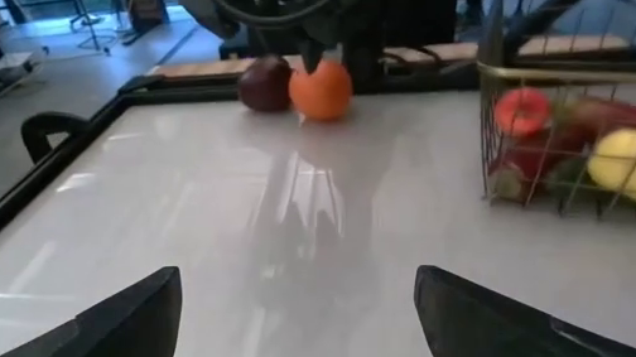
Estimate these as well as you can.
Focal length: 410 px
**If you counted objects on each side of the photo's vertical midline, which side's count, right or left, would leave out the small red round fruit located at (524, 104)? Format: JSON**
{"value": "left"}

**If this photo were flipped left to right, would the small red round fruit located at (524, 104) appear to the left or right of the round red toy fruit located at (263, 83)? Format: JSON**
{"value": "left"}

